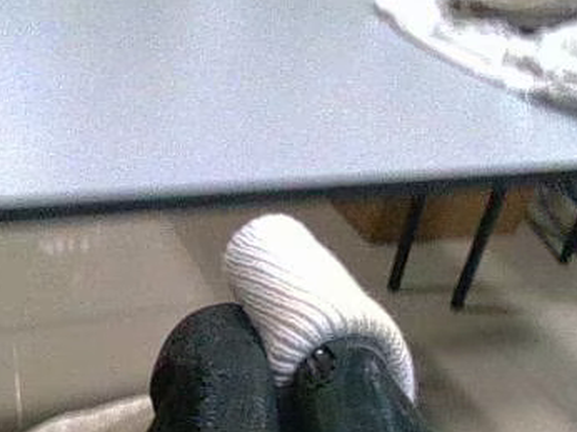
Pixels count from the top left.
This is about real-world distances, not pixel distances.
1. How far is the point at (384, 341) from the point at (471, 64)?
27.5in or so.
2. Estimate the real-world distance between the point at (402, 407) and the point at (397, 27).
Close to 31.9in.
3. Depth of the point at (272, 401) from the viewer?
Estimated at 2.8in.
